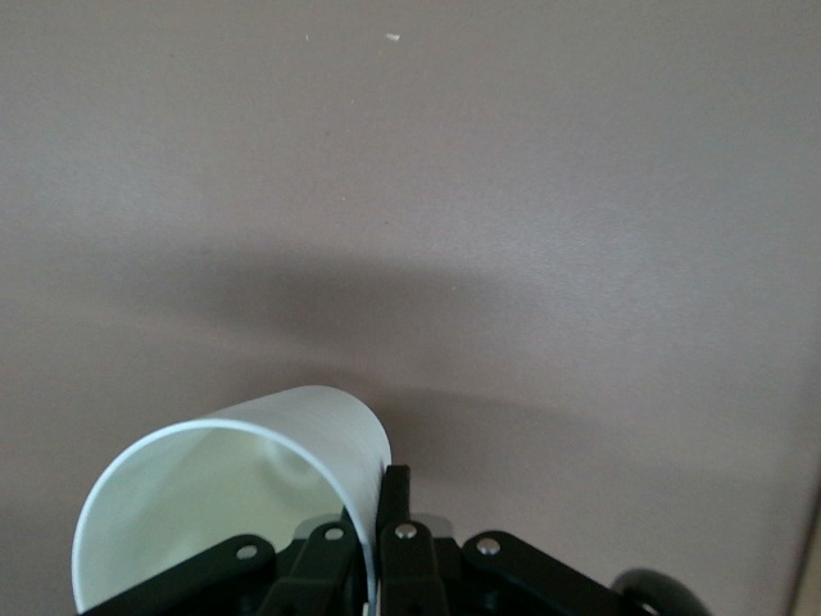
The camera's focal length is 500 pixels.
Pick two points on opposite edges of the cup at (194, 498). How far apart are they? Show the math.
True size ~ 7.2 cm
Opposite edges: (88, 498), (378, 499)
Size in the image = sqrt((378 - 88)**2 + (499 - 498)**2) = 290 px
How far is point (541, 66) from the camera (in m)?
0.216
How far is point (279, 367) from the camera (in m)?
0.234
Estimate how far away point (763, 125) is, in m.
0.210
